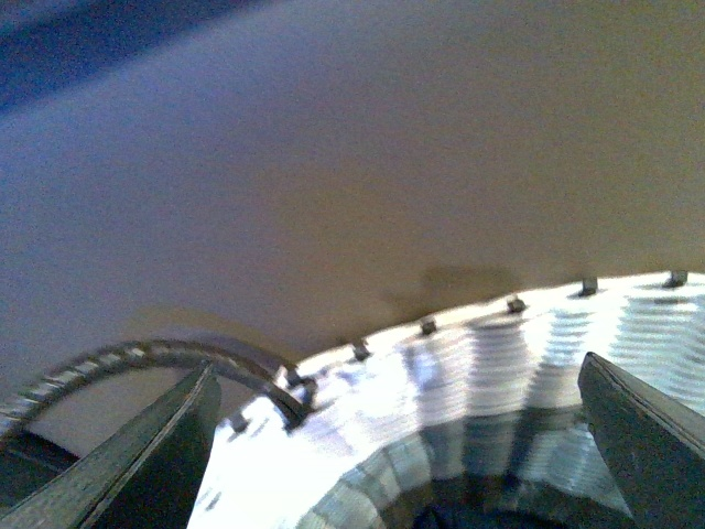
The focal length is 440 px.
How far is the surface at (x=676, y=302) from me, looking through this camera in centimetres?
22.3
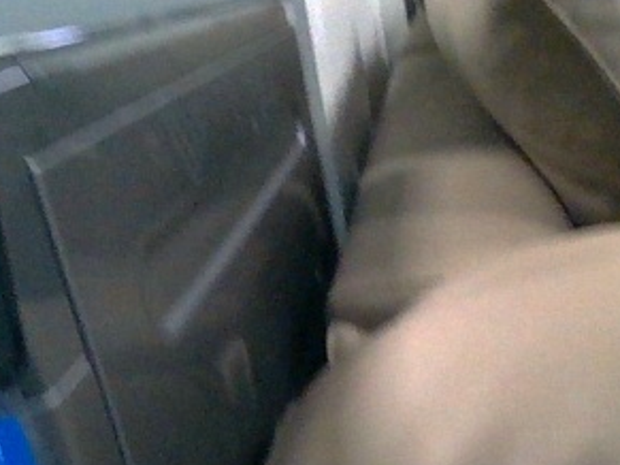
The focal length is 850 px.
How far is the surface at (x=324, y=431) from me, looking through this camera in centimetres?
30.9
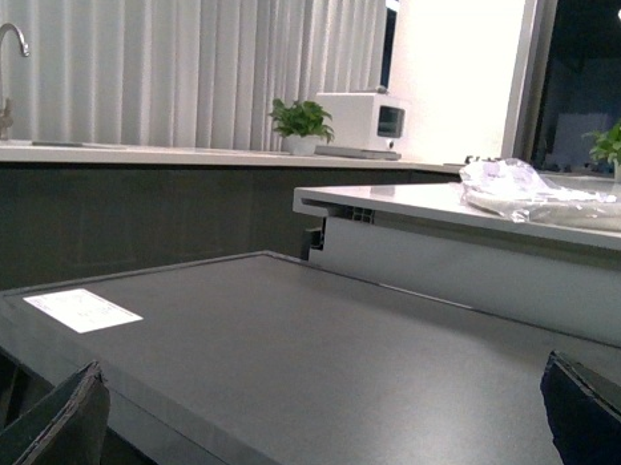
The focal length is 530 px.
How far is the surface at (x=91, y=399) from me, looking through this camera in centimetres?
8.9
